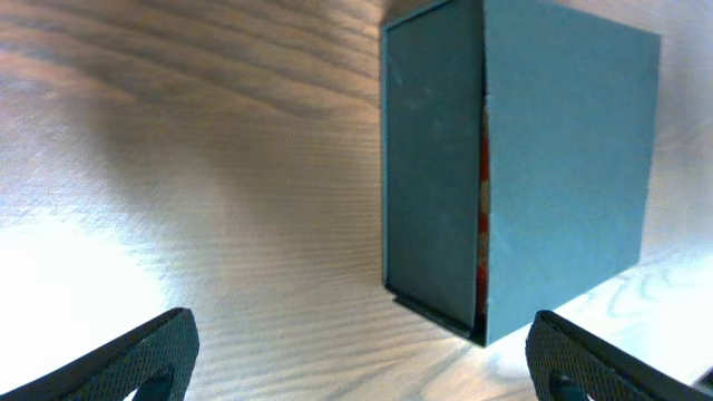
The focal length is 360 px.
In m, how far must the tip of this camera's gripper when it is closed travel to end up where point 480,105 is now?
0.13

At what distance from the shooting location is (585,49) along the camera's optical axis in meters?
0.21

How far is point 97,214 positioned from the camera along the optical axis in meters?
0.17

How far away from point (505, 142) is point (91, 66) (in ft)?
0.65

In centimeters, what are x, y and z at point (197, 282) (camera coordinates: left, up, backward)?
(8.8, -4.4, -19.6)

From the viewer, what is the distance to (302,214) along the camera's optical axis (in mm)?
224

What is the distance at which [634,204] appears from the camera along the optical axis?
0.28m

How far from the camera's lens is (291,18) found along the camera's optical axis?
0.20 metres

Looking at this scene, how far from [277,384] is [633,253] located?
28.8 centimetres

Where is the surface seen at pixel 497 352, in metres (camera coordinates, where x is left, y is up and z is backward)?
(-0.135, -0.148, -0.350)

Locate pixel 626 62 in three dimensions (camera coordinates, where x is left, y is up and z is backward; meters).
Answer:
(-0.184, 0.095, -0.246)

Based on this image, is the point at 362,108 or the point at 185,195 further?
the point at 362,108

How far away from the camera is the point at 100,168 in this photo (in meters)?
0.17

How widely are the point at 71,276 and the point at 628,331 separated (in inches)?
25.30

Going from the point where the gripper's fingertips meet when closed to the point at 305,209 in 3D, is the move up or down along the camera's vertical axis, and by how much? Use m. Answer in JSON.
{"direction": "up", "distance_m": 0.028}

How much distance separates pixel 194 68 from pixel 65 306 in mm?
129

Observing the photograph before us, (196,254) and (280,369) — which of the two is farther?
(280,369)

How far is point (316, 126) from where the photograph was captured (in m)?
0.22

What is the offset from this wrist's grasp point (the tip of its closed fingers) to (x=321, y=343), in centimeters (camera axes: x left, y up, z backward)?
(2.4, -6.2, -14.7)

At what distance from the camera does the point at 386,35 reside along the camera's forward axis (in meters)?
0.23

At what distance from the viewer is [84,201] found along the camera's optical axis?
0.17 meters

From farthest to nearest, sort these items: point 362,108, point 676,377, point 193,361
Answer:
point 676,377 > point 362,108 > point 193,361

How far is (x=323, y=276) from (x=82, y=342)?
129 mm

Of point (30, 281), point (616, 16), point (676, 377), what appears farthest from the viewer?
point (676, 377)

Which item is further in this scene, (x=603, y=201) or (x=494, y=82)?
(x=603, y=201)

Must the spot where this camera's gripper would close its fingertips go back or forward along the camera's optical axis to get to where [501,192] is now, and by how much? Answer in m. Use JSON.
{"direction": "forward", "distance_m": 0.088}

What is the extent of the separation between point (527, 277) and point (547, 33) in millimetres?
134
